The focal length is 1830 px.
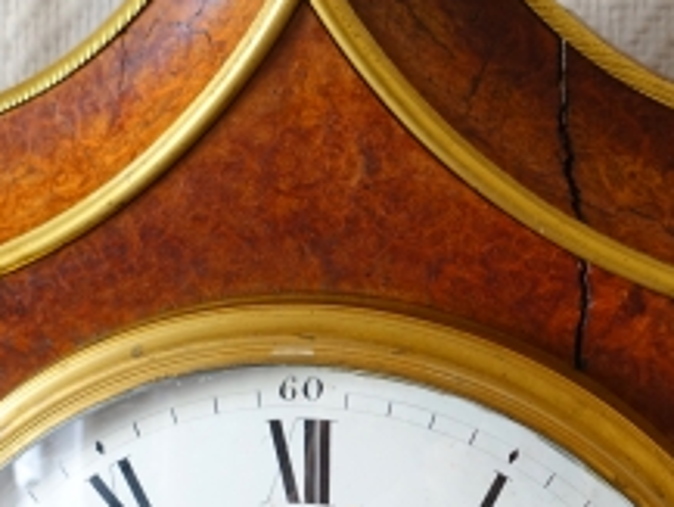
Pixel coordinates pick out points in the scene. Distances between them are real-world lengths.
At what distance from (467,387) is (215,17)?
0.14 meters

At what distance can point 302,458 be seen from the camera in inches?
21.6

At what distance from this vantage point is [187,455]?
21.8 inches

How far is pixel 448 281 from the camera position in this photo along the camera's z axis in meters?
0.55

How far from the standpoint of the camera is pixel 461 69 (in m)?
0.55

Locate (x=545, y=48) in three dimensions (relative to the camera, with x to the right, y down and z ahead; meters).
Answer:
(0.06, -0.06, 0.55)

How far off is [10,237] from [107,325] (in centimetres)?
4

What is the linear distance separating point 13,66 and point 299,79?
0.21 m

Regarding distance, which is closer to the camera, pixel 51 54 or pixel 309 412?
pixel 309 412

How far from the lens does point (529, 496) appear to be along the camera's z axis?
540 millimetres

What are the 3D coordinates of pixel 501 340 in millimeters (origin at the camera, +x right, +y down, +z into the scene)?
(49, 26, 542)

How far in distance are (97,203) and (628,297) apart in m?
0.16

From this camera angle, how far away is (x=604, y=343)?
547 mm

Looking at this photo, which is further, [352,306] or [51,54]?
[51,54]

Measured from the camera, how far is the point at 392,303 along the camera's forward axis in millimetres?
550

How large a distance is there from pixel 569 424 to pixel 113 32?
0.19m

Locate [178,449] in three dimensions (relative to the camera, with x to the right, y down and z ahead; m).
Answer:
(-0.05, 0.06, 0.55)

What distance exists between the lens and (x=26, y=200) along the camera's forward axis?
58 centimetres

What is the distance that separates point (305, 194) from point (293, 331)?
0.14 feet

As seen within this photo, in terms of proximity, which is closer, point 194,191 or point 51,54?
point 194,191

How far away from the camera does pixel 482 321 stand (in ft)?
1.80
